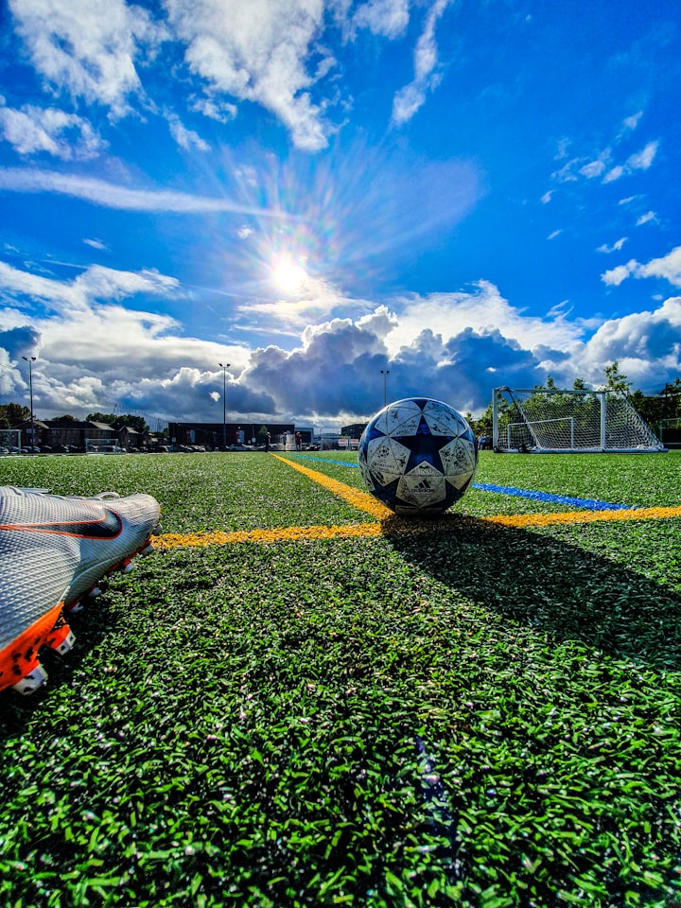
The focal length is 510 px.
Does the width of the soccer ball located at (417,456) exceed 0.3 m? Reply YES or NO. NO.
Depth to the soccer ball located at (417,456), please. Measure in metres. Number only. 0.935
